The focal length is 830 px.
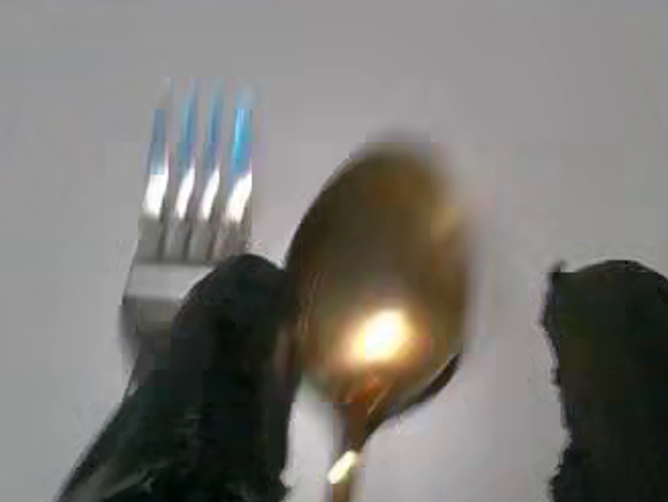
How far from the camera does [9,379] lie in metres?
0.167

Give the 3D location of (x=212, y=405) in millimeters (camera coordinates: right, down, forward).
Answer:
(-11, 14, 73)

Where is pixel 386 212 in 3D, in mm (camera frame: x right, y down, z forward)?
(11, -8, 175)

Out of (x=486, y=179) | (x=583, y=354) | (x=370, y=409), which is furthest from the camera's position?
(x=486, y=179)

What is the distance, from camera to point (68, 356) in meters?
0.169

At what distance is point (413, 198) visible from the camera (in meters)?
0.178

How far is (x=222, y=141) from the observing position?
203 mm

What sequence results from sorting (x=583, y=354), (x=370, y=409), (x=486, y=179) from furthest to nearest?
(x=486, y=179), (x=370, y=409), (x=583, y=354)

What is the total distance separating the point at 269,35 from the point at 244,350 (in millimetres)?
166

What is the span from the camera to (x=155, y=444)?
0.069 metres

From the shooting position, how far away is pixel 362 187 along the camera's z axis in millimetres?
179

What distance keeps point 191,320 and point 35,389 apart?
93 mm

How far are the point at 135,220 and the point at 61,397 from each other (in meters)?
0.044

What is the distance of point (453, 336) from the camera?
0.543ft

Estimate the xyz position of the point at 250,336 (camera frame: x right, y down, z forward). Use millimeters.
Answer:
(-8, 9, 84)

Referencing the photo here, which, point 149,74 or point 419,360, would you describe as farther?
point 149,74

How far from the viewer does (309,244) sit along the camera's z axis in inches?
6.89

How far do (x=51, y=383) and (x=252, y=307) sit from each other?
93 millimetres

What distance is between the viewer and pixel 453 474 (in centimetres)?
15.3

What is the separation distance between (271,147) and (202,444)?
0.139m

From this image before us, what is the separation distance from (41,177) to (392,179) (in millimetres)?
85

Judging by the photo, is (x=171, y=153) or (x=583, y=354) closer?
(x=583, y=354)
